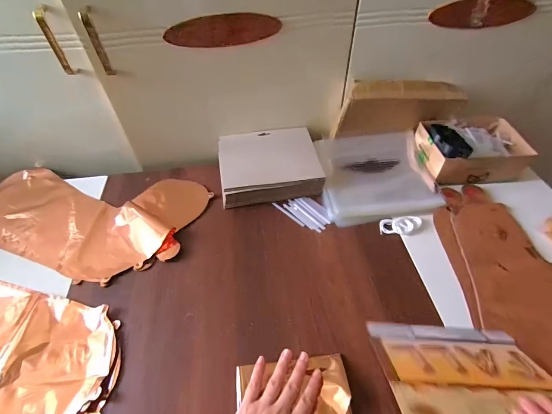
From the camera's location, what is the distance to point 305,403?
361 mm

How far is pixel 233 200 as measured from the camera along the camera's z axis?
0.568 meters

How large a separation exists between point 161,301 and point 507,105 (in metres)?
0.826

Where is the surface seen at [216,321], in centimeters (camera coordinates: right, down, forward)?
(-8.7, 16.8, 44.2)

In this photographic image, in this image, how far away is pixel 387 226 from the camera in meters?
0.545

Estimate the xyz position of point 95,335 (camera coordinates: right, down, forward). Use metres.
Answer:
(-0.254, 0.181, 0.425)

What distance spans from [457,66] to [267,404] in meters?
0.823

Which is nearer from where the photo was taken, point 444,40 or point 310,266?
point 310,266

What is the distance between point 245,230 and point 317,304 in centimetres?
18.5

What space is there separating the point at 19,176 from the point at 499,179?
993 millimetres

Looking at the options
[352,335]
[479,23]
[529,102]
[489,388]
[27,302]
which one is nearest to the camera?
[489,388]

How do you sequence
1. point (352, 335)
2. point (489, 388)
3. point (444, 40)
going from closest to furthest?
point (489, 388) → point (352, 335) → point (444, 40)

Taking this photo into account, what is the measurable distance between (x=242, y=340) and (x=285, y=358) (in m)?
0.070

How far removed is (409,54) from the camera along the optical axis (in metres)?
0.790

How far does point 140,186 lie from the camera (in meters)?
0.626

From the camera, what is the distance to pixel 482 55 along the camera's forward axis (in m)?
0.686

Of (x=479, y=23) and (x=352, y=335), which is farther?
(x=479, y=23)

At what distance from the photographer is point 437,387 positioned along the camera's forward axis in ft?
1.008

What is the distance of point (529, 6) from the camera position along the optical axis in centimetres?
50.8

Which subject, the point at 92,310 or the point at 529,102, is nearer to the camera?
the point at 92,310

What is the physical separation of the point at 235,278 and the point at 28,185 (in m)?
0.508

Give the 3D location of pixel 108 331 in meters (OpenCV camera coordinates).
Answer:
(-0.238, 0.178, 0.430)

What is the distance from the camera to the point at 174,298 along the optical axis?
1.517 feet
